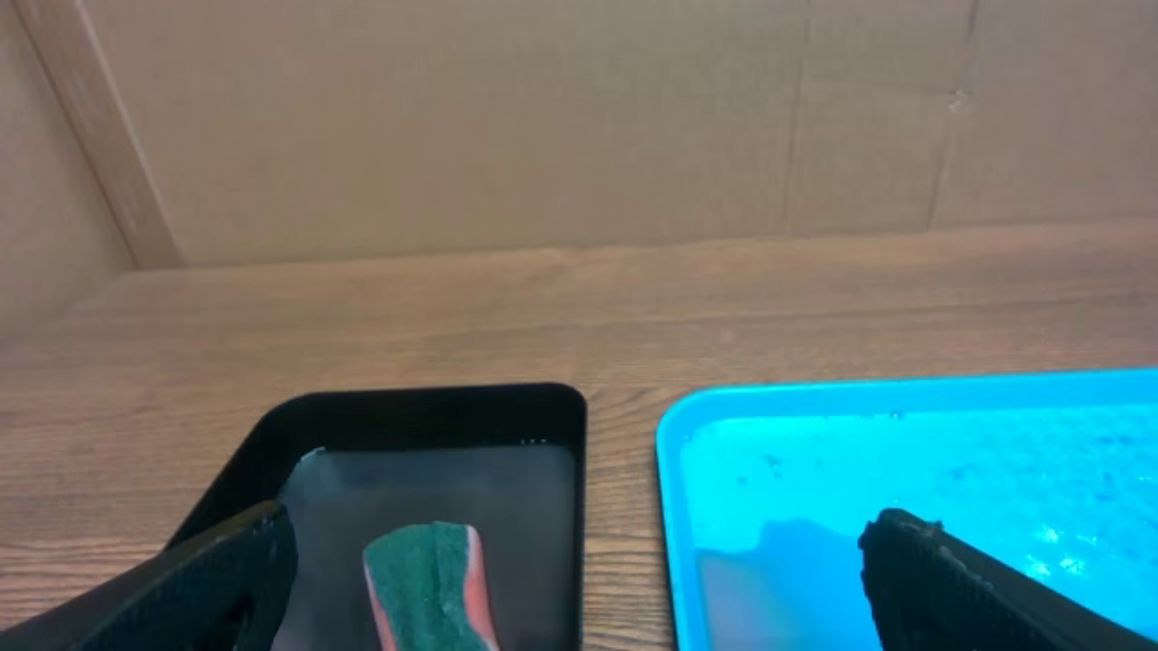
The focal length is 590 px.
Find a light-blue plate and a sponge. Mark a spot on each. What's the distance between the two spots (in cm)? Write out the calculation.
Light-blue plate: at (1015, 454), depth ≈ 31.8 cm
Sponge: at (424, 559), depth ≈ 25.5 cm
Difference in the image plane ≈ 30.8 cm
Depth difference = 31.8 - 25.5 = 6.3 cm
Distance = √(difference in the image plane² + depth difference²) = √(30.8² + 6.3²) = 31.4 cm
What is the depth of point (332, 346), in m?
0.481
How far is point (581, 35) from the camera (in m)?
0.529
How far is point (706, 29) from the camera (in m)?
0.521
